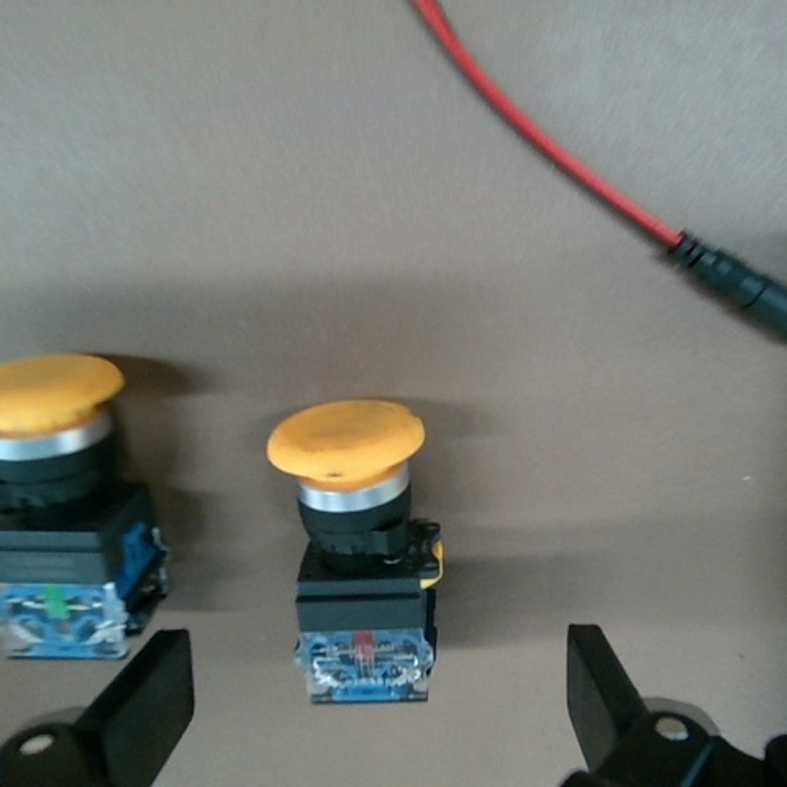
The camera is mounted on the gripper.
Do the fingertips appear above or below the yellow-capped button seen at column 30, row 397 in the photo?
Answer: Below.
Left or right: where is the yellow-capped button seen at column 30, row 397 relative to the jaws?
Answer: Left.
